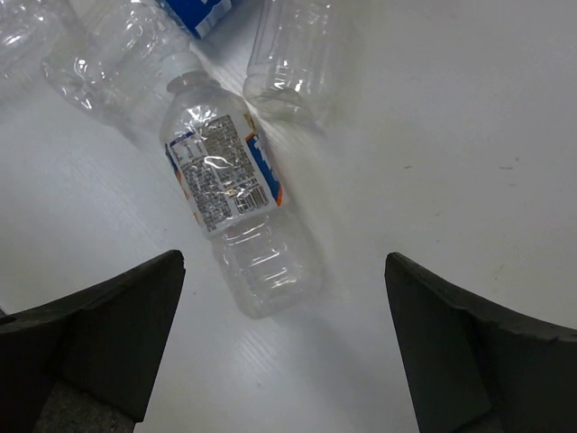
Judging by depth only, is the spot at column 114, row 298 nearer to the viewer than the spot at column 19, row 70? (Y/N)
Y.
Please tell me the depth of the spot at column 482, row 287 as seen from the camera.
Approximately 0.296 metres.
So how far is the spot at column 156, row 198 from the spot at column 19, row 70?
Approximately 0.159 metres.
